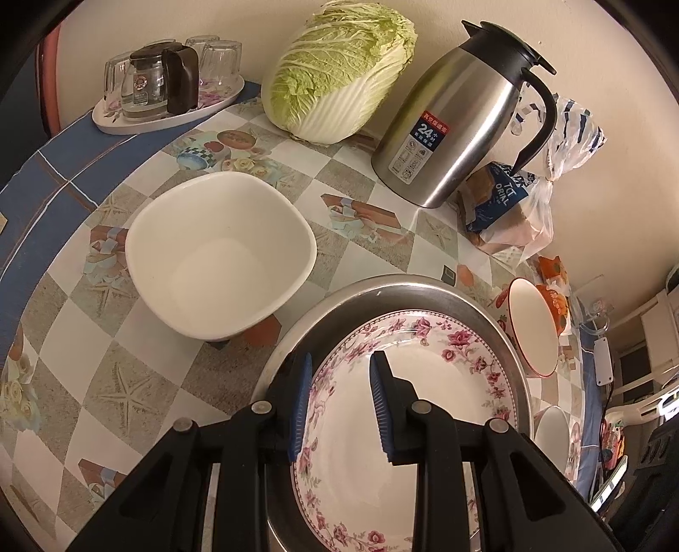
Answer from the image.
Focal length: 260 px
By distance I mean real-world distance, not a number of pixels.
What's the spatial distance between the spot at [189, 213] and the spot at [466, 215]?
Roughly 35.4 cm

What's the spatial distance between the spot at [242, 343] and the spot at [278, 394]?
Roughly 10.3 cm

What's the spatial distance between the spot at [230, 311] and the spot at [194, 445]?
Roughly 13.2 cm

